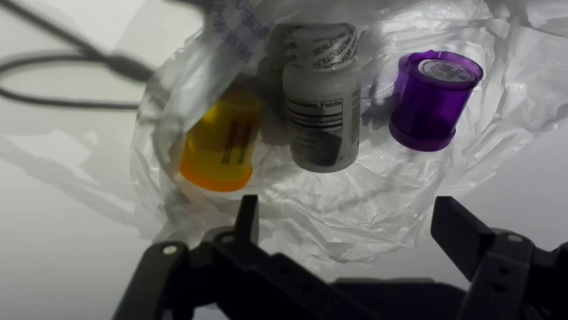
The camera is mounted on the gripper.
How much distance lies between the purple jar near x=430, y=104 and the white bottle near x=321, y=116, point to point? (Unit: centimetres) Roughly 7.0 cm
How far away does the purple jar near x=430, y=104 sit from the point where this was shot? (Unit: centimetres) Roughly 19.9 cm
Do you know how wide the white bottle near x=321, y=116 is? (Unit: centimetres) Roughly 4.4 cm
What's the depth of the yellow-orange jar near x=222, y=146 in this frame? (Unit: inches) Roughly 7.7 in
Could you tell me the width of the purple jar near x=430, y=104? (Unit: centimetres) Roughly 4.5 cm
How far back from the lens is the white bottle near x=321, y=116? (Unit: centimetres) Roughly 18.3 cm
